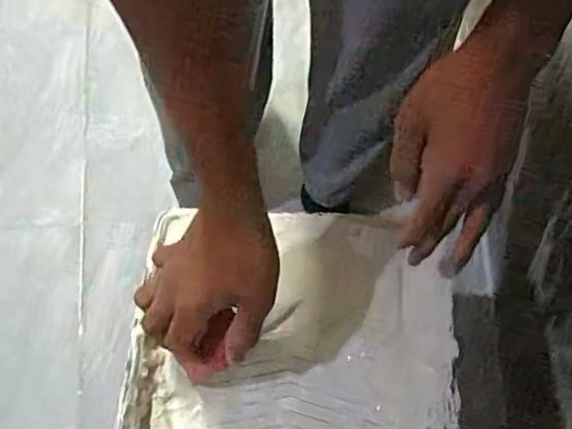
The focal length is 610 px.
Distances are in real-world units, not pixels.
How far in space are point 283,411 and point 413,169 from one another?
9.26 inches

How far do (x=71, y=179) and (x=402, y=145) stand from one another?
817 millimetres

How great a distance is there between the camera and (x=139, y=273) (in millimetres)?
1080

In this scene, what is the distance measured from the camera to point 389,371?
52.8cm

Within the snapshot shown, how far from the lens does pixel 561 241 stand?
73.3 centimetres

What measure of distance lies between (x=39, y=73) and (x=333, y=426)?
971 millimetres

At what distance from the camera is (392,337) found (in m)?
0.54

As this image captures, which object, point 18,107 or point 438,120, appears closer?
point 438,120

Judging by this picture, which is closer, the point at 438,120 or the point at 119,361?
the point at 438,120

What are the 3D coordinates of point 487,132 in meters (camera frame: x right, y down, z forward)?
(0.136, -0.051, 0.426)

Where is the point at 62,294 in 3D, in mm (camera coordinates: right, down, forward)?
(-381, 141, 1033)

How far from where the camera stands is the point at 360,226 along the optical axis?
1.895 ft

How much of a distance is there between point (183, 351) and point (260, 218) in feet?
0.39

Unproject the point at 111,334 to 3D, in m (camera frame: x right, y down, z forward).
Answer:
(-0.297, 0.207, 1.020)

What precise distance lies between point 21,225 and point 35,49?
1.167ft

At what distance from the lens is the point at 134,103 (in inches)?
46.05

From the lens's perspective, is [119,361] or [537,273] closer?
[537,273]

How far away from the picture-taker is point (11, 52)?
1.24m

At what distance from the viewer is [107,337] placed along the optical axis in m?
1.02

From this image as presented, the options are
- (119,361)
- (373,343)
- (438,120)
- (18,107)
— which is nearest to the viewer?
(438,120)

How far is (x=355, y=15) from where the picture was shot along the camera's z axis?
695 mm

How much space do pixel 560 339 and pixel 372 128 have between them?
0.37 meters

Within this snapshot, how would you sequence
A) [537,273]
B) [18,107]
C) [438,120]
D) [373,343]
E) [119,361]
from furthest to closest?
[18,107], [119,361], [537,273], [373,343], [438,120]
